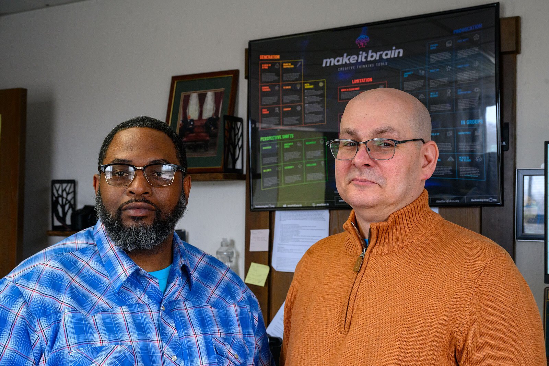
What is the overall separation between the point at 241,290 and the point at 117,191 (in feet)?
1.63

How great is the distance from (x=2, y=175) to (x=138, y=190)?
2.12m

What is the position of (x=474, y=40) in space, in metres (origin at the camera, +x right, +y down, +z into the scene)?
(0.85, -0.61, 2.06)

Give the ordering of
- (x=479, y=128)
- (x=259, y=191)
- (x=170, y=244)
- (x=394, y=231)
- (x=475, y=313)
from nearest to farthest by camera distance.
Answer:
(x=475, y=313) → (x=394, y=231) → (x=170, y=244) → (x=479, y=128) → (x=259, y=191)

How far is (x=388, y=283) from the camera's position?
3.76ft

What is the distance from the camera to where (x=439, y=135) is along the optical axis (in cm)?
211

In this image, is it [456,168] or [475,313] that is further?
[456,168]

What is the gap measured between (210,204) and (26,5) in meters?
1.92

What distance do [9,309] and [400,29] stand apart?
192 cm

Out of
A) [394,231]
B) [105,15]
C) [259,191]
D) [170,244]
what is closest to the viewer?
[394,231]

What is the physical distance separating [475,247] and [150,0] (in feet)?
8.39

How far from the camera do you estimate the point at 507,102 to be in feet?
6.64

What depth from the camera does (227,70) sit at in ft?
8.84

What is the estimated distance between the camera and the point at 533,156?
200 centimetres

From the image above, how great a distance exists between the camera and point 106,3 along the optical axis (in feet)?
10.1

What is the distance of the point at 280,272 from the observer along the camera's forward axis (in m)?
2.50

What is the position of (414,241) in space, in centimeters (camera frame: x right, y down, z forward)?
(34, 14, 117)

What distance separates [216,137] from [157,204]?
4.37ft

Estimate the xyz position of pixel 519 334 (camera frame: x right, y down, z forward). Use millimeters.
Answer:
(489, 302, 963)

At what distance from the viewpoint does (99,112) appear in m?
3.07

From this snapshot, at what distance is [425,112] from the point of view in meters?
1.22

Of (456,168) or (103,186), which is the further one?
(456,168)

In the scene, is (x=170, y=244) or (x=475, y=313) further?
(x=170, y=244)
